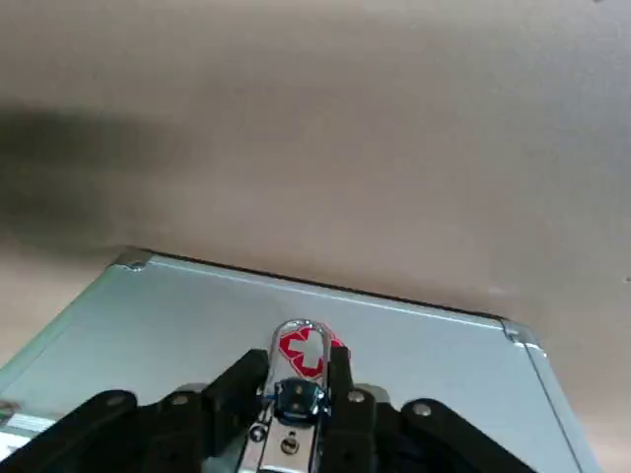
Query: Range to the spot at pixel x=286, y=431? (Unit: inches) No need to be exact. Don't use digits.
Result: five inches
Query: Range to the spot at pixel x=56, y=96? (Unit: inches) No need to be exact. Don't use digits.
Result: eight inches
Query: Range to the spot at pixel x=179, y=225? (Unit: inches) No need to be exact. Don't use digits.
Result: nine inches
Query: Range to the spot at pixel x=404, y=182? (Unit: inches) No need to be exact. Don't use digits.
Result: seven inches
